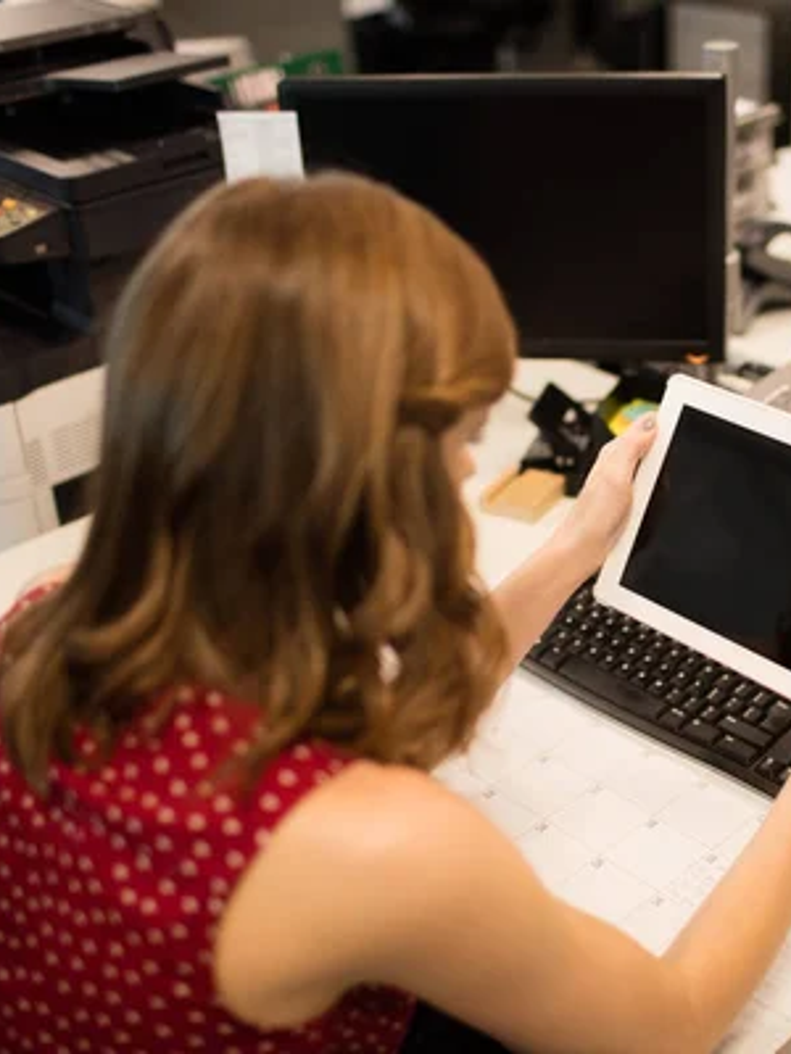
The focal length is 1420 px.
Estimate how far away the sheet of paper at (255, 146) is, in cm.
162.6
